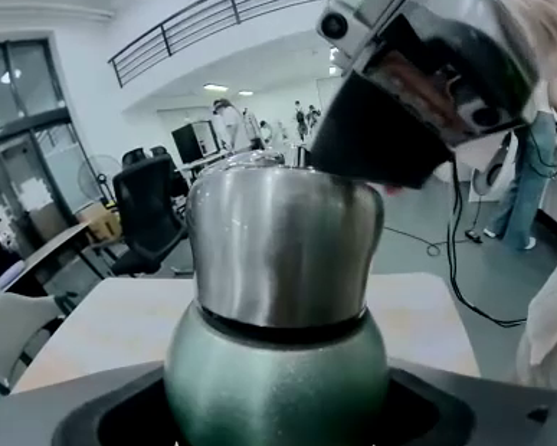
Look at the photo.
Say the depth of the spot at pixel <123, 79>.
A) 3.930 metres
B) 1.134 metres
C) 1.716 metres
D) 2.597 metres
A
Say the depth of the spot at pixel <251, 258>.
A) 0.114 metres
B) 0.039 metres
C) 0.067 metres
C
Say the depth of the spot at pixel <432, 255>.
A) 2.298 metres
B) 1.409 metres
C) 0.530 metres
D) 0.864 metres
B
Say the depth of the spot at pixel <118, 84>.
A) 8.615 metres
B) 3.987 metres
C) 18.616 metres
B
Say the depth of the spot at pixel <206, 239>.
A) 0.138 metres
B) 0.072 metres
B
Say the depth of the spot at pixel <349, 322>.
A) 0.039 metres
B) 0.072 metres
B
